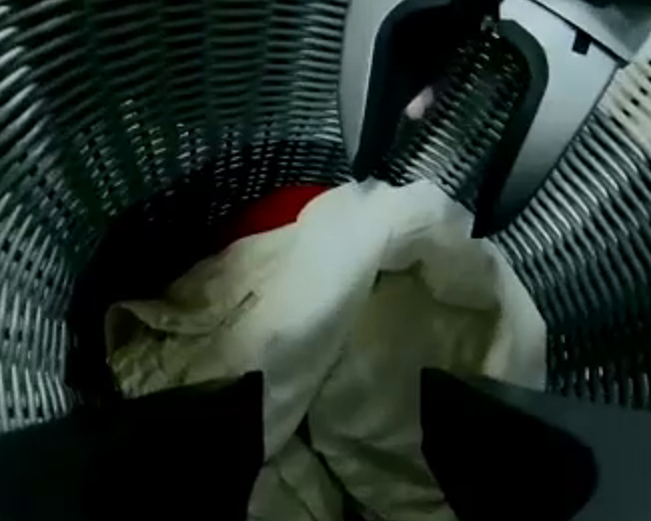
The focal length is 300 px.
Between the spot at pixel 327,69 and the red garment at 277,213, what's closest to the camera?
the spot at pixel 327,69
Compute the depth of the spot at pixel 539,47 in camera coordinates.
8.0 cm
Straight-line distance, the spot at pixel 251,271 to the red garment at 277,213?
7.2 cm
